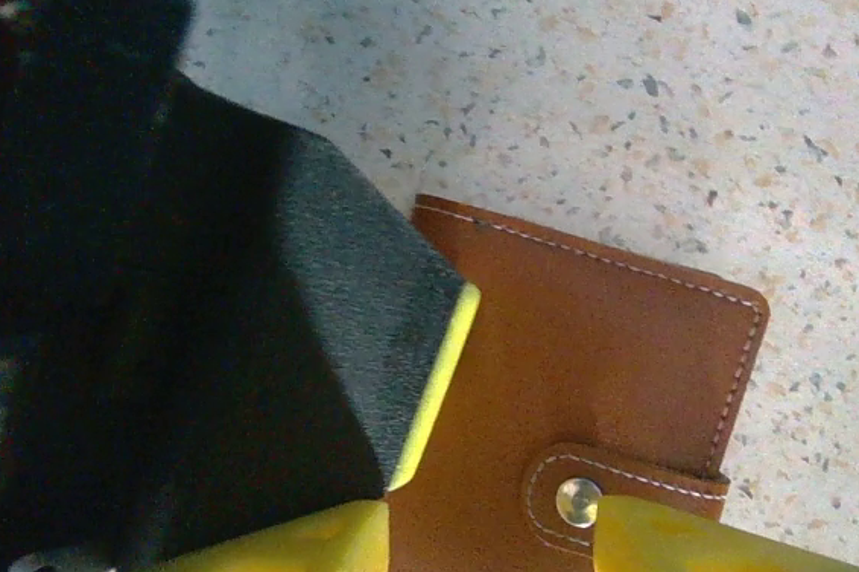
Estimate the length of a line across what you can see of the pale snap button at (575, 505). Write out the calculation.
Real span ≈ 1.0 cm
Edges: (571, 524), (583, 478)
Span in the image = sqrt((583 - 571)^2 + (524 - 478)^2) = 48 px
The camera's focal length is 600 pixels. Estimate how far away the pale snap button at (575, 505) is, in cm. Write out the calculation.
Distance = focal length * real span / span in the image = 600 * 1.0 / 48 = 12.5 cm
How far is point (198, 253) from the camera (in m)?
0.067
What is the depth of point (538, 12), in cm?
13.9
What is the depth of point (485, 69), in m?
0.139
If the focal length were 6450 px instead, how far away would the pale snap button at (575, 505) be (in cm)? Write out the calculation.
Distance = focal length * real span / span in the image = 6450 * 1.0 / 48 = 134.4 cm
